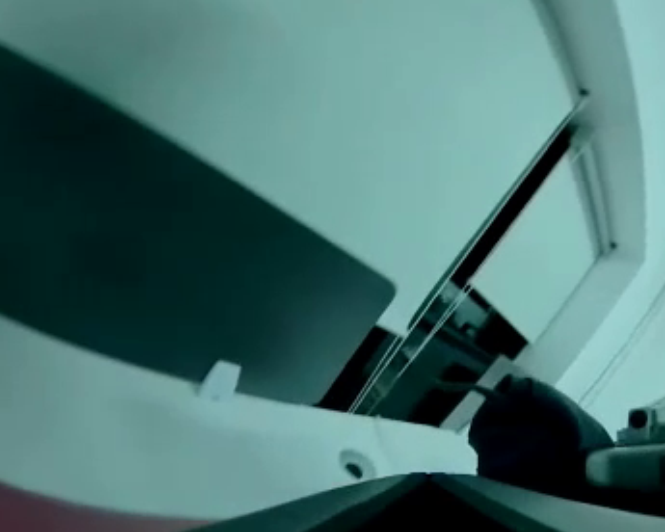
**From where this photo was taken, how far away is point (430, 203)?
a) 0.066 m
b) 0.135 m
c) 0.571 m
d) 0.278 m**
c

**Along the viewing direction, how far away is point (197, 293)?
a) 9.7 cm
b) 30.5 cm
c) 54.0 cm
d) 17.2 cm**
b

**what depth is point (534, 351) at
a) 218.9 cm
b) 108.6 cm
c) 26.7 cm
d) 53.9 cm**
b

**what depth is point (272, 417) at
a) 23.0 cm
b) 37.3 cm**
b

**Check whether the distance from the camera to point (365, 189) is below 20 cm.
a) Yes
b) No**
b

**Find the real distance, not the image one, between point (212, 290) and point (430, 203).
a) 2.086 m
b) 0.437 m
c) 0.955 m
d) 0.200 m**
b

